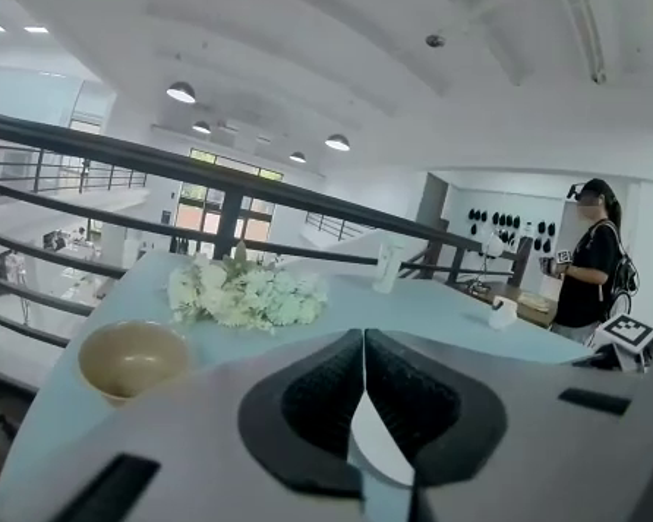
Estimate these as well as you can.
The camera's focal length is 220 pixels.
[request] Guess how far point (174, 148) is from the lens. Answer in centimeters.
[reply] 516
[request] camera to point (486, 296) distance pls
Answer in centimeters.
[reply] 104
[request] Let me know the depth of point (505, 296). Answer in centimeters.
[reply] 108
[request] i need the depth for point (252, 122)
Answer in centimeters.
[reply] 518
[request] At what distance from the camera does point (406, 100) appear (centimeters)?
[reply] 340
